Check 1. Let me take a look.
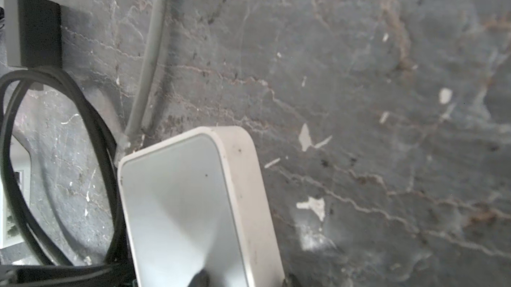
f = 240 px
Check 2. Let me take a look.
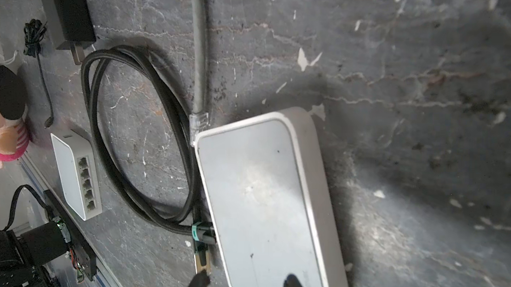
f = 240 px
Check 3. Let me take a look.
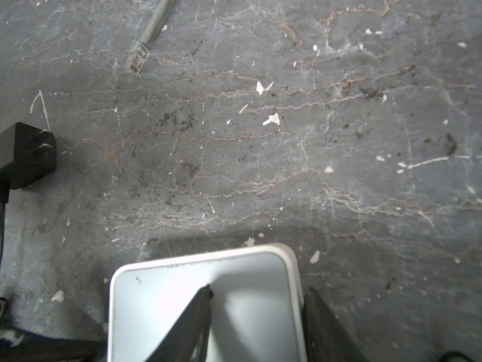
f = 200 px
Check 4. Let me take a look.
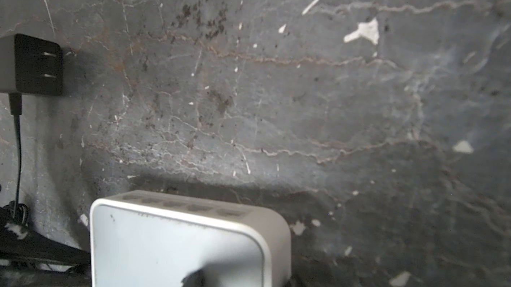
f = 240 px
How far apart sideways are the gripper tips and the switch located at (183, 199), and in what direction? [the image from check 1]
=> left 24 mm
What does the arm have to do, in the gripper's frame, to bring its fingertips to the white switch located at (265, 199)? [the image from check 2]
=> right 11 mm; up 9 mm; forward 38 mm
